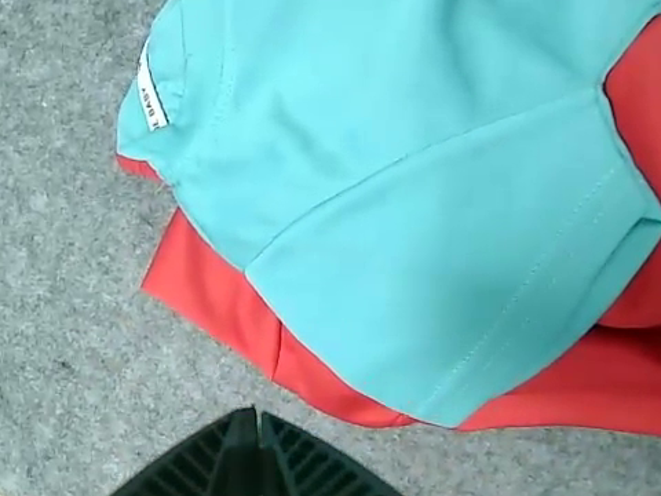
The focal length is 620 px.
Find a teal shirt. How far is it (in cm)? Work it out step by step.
Location: (405, 160)
Endpoints: (182, 206), (660, 206)
Size in pixels = 660 - 182 = 478 px
Physical size ~ 16.1 cm
Distance from the camera = focal length * physical size / size in pixels = 620 * 16.1 / 478 = 20.9 cm
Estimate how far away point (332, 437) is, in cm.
27.7
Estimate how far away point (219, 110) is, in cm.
22.8
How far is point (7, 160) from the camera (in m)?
0.30
